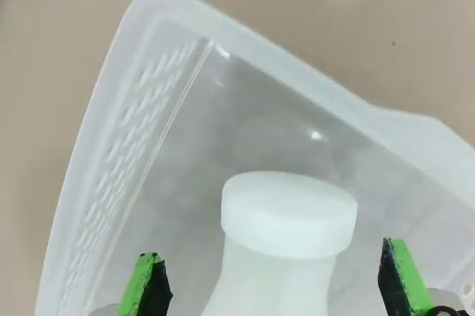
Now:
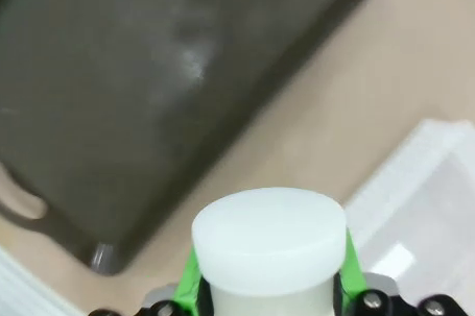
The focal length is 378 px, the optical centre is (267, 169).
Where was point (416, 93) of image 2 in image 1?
out of view
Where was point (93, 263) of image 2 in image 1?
out of view
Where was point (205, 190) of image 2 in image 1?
out of view
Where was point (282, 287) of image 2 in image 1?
moved
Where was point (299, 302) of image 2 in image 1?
moved
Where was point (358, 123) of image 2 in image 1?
[62, 76]
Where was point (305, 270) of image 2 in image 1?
moved
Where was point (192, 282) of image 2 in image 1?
on the gripper
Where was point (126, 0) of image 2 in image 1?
out of view
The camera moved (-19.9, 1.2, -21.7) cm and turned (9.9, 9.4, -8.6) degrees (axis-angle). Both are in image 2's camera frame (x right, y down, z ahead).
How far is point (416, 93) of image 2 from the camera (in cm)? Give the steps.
Same point in image 1: out of view, so can't triangulate
Depth ≈ 35.3 cm
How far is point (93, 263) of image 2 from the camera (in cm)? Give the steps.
Same point in image 1: out of view, so can't triangulate
Depth ≈ 35.0 cm
